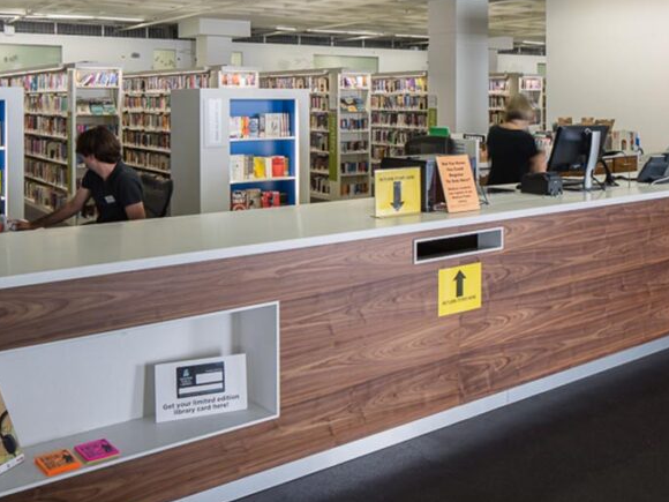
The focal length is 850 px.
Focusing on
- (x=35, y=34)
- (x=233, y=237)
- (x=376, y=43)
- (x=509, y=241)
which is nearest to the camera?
(x=233, y=237)

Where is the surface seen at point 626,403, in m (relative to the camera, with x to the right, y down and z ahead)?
(1.54, 0.80, 4.34)

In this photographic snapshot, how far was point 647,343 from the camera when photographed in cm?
507

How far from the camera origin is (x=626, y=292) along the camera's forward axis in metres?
4.83

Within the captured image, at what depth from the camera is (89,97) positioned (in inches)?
442

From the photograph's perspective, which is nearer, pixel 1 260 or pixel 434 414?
pixel 1 260

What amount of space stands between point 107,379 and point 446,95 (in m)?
9.67

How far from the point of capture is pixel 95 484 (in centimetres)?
292

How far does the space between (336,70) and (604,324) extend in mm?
8881

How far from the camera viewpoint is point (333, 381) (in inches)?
138

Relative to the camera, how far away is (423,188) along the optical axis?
4173 millimetres

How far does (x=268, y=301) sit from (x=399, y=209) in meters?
1.07

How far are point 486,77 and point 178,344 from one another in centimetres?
986

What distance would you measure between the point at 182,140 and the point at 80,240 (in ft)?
14.7

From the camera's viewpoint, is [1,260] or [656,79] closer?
[1,260]

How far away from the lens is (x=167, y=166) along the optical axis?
11.6 m

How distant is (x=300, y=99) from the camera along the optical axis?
322 inches

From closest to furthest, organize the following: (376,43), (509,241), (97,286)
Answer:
(97,286) → (509,241) → (376,43)

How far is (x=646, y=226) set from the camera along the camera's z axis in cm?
492

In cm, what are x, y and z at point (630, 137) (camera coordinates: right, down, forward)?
(329, -125, 922)

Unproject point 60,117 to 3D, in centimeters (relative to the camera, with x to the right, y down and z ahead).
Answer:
(-373, -183, 1182)

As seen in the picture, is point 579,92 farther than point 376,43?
No

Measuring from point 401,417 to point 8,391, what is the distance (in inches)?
65.3
